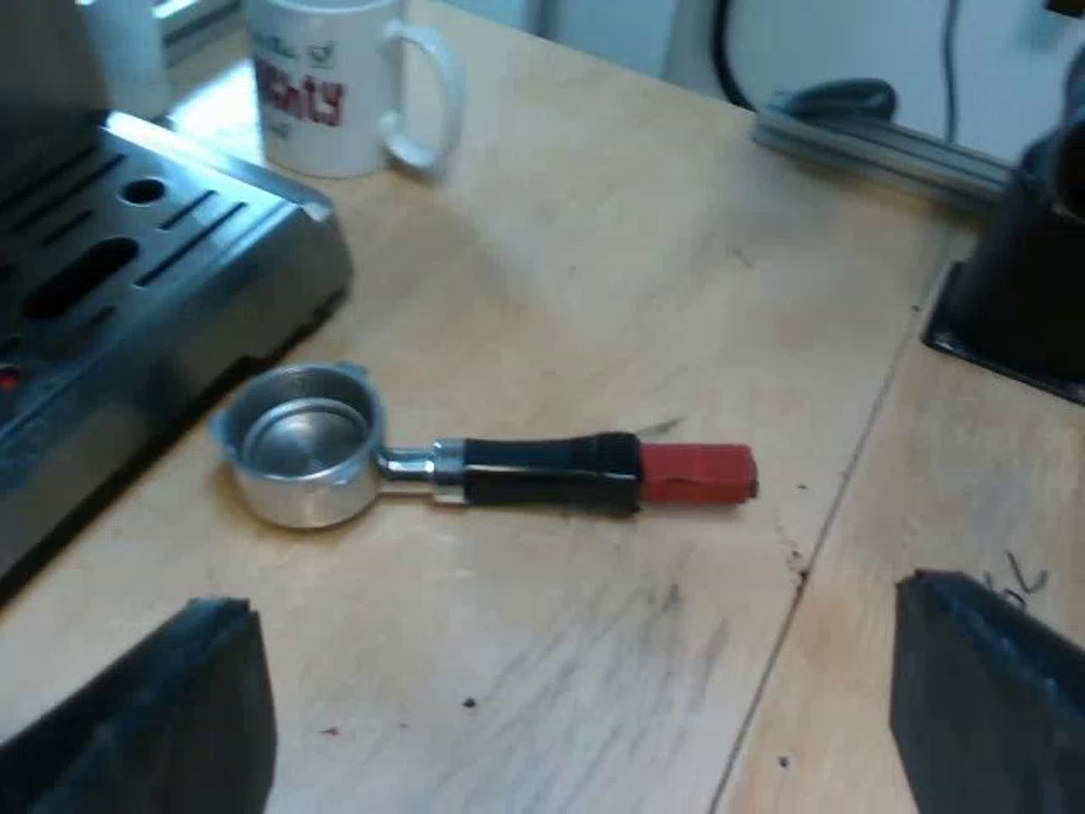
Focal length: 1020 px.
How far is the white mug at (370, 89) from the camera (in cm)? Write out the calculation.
Physical size: about 10.9 cm
Endpoints: (258, 89), (465, 89)
Size in the image = 465 - 258 = 207 px
Distance from the camera = focal length * physical size / size in the image = 1020 * 10.9 / 207 = 53.7 cm
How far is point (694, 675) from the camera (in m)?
0.38
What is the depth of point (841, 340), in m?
0.52
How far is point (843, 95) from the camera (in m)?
0.63
